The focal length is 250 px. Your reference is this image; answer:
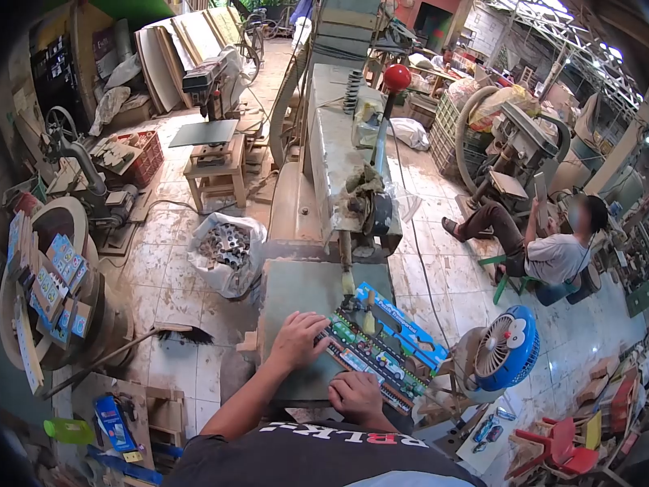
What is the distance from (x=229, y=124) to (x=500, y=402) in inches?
75.94

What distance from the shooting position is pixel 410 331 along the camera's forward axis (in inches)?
23.40

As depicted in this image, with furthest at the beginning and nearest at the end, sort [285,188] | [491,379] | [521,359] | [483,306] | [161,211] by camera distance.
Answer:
[161,211]
[483,306]
[285,188]
[491,379]
[521,359]

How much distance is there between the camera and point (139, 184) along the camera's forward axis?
5.264ft

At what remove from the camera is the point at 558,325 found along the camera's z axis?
1.297m

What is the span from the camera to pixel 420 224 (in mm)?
1724

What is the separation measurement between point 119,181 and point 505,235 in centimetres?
272.2

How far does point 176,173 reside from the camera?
1753 mm

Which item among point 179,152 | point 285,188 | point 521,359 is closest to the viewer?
point 521,359

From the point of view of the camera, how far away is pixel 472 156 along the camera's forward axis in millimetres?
1983

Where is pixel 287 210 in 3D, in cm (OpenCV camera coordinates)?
(-14.7, -12.9, 97.9)

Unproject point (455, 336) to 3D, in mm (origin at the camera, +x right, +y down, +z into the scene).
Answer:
(780, 559, 1282)

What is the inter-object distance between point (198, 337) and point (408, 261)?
133.8 centimetres

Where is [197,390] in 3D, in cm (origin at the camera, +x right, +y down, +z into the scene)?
(-64.8, 72.7, 97.7)

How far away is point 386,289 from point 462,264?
49.04 inches

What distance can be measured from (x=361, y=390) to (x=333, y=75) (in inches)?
34.47

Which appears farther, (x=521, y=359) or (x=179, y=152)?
(x=179, y=152)

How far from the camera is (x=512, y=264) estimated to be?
4.014ft

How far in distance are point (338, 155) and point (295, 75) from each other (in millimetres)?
973

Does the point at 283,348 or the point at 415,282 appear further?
the point at 415,282

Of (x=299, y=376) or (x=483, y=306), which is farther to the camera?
(x=483, y=306)

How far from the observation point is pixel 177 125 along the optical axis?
2.201 metres

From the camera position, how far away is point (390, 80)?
8.79 inches
